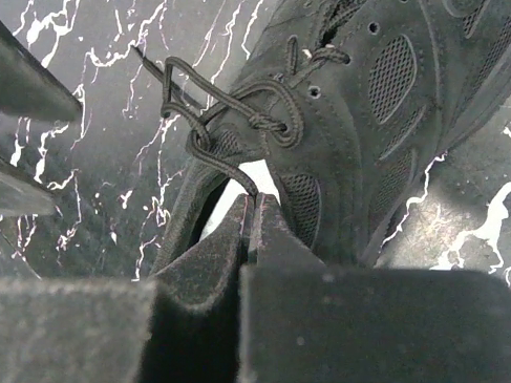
Measure how far the shoe at pixel (406, 32) is from the gripper's fingertips. [inches] Answer: Approximately 3 inches
Would moving the gripper 1 inch in its pointing direction leave it still before the thin black shoelace at pixel (230, 102)? Answer: Yes
